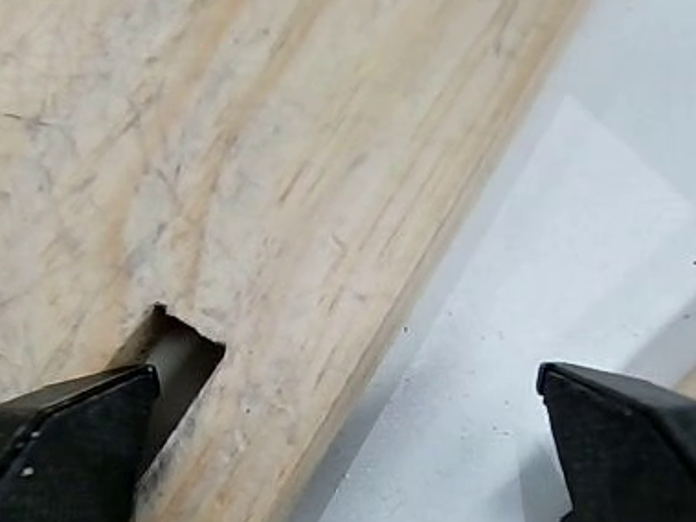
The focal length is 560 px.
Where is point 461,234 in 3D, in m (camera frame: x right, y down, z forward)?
(0.024, -0.005, 0.121)

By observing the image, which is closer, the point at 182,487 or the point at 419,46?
the point at 182,487

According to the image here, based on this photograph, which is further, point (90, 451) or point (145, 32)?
point (145, 32)

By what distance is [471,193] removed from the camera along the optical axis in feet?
0.368

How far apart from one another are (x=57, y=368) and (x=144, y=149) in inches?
1.66

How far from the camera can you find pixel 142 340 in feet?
0.322

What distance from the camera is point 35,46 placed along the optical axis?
0.375 ft

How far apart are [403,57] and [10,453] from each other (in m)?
0.095

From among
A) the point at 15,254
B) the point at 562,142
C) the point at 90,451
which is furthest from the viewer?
the point at 562,142

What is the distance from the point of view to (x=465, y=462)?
106mm

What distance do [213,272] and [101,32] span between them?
5.3 cm

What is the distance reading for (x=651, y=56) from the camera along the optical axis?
0.446ft

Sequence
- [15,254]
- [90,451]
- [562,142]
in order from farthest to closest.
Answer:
[562,142]
[15,254]
[90,451]

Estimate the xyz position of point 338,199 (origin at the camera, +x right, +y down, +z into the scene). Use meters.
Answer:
(-0.002, -0.011, 0.105)

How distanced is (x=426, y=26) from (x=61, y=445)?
99 mm

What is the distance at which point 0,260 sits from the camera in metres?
0.101

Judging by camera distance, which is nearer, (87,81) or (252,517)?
(252,517)

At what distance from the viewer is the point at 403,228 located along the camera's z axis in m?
0.105

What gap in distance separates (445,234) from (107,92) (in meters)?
0.069

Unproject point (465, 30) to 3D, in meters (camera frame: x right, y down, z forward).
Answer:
(0.023, -0.045, 0.118)

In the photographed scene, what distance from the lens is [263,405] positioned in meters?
0.092

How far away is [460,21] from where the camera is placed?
0.388ft

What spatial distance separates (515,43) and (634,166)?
1.51 inches
